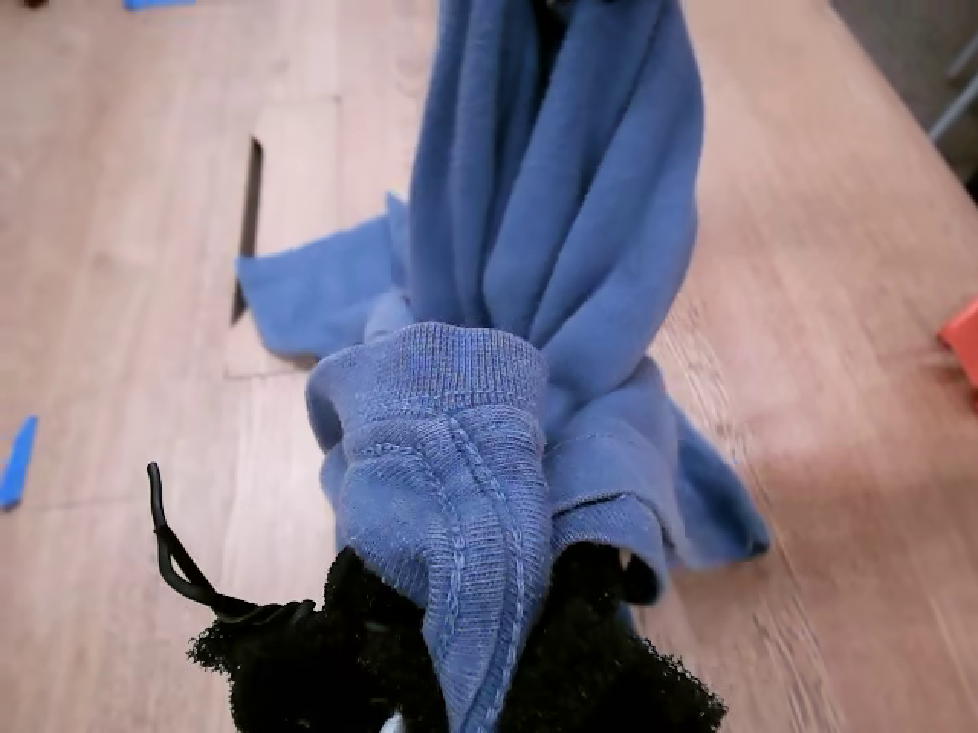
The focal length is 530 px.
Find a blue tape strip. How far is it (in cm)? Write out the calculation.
Pixel: (16, 474)
Edge pixels: (7, 509), (24, 422)
Size in pixels = sqrt((24 - 7)**2 + (509 - 422)**2) = 89 px
Real size ~ 6.4 cm
Depth = focal length * real size / size in pixels = 530 * 6.4 / 89 = 38.1 cm
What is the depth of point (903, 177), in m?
0.487
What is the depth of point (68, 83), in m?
0.565
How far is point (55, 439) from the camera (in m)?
0.390
